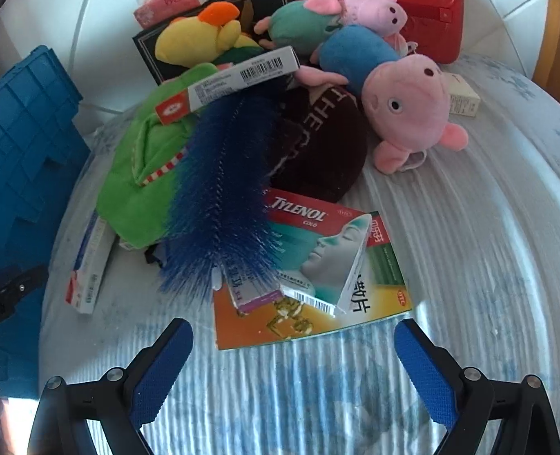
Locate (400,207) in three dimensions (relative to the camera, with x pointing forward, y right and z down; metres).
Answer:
(0.208, 0.108, -0.020)

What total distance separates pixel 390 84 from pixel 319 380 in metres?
0.24

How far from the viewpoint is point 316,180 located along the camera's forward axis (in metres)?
0.21

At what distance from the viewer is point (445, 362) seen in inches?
2.59

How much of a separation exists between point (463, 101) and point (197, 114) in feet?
1.09

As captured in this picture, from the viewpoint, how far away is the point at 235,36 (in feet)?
0.82

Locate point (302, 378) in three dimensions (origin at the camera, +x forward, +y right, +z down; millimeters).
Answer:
(156, 15, 108)

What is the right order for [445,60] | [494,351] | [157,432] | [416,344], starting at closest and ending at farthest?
[416,344] → [494,351] → [157,432] → [445,60]

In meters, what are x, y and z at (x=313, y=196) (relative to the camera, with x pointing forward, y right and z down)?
(0.212, 0.028, -0.026)

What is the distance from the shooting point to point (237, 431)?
14.3cm

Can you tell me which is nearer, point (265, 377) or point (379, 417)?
point (379, 417)

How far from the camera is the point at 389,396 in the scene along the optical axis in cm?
13.4

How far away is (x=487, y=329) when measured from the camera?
0.443 feet

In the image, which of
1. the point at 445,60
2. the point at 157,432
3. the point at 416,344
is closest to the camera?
the point at 416,344

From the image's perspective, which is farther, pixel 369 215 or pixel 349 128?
pixel 349 128

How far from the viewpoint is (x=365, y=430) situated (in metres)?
0.12

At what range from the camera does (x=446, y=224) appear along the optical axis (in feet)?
0.62

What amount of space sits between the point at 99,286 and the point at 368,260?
0.979ft

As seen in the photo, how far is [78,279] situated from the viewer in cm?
22.2

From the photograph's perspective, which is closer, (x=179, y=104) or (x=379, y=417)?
(x=379, y=417)

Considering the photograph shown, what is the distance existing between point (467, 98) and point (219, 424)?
0.46 metres

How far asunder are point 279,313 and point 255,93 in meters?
0.18

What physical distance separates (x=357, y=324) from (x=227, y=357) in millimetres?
104
